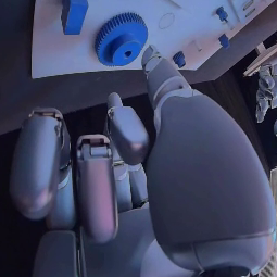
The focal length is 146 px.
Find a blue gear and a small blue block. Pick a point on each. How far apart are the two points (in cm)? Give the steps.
Blue gear: pixel (122, 40), depth ~ 13.1 cm
Small blue block: pixel (75, 8), depth ~ 6.9 cm
Gap across the image ~ 1.8 cm
Depth gap = 13.1 - 6.9 = 6.2 cm
Total distance = sqrt(gap across the image**2 + depth gap**2) = sqrt(1.8**2 + 6.2**2) = 6.5 cm
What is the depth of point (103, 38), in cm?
12.3
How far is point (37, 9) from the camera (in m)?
0.072
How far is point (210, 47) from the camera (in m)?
0.306
